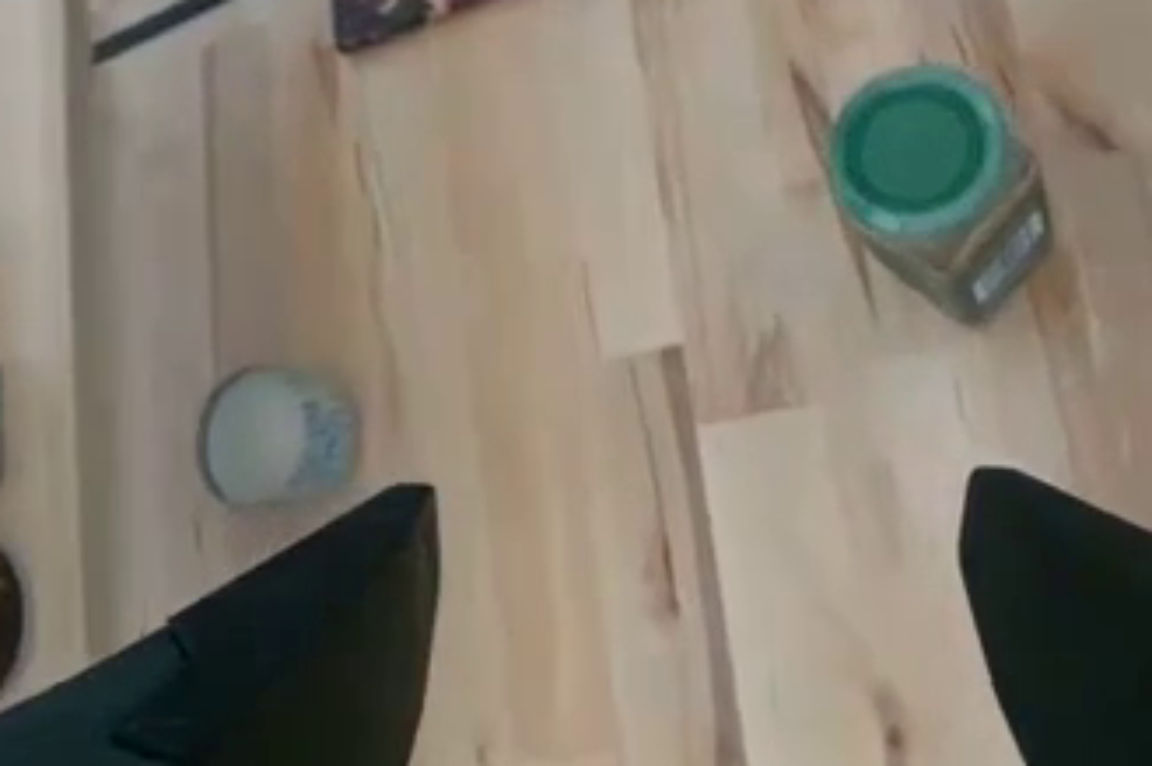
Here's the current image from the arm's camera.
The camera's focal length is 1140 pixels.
**Question:** If your gaze crosses the photo side to side and lands on the small white jar located at x=278, y=435 earlier than the green-lidded jar located at x=936, y=190, which edge is it heading toward, right or left?
1: right
2: left
**Answer:** 1

**Question:** After rotating the image a quarter turn to the right, would the small white jar located at x=278, y=435 sit below or above the green-lidded jar located at x=936, y=190?
1: below
2: above
**Answer:** 2

**Question:** Of the statements the green-lidded jar located at x=936, y=190 is nearer or the small white jar located at x=278, y=435 is nearer, regarding closeness to the lens, which one holds?
1: the small white jar is nearer
2: the green-lidded jar is nearer
**Answer:** 2

**Question:** Suppose a laser rangefinder on the camera measures both. Which reflection returns sooner, the small white jar located at x=278, y=435 or the green-lidded jar located at x=936, y=190?
1: the small white jar
2: the green-lidded jar
**Answer:** 2

